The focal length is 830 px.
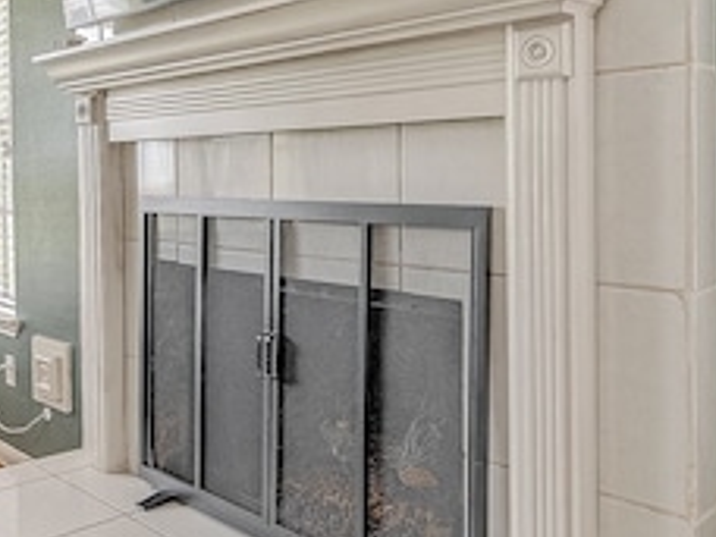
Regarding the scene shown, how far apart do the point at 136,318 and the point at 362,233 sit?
801mm

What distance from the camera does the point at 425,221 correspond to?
164cm

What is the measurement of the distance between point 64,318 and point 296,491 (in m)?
1.18

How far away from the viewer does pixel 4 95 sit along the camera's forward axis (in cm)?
288

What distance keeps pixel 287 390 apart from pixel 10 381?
150cm

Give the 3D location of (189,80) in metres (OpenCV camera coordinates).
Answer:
(-0.40, -0.45, 1.91)

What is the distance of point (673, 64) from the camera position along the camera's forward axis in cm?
136

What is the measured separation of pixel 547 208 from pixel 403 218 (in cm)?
32

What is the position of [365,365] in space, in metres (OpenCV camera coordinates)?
(-0.01, 0.19, 1.74)

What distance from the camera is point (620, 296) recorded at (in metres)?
1.45

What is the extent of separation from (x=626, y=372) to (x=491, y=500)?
0.35 metres

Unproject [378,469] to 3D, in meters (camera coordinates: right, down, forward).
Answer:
(0.01, 0.39, 1.76)

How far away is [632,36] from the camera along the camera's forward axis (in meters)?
1.39

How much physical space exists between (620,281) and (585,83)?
0.31 m

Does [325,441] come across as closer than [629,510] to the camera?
No

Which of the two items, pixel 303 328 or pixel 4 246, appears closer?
pixel 303 328

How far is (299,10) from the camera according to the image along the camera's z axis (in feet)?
5.08

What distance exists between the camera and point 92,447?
2.22 meters

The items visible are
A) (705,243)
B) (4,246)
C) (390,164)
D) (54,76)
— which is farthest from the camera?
(4,246)

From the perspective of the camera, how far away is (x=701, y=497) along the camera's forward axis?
1.43m

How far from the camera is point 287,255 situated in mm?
1865

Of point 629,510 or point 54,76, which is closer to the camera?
point 629,510

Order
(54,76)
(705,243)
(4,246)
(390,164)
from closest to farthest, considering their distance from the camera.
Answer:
(705,243) → (390,164) → (54,76) → (4,246)
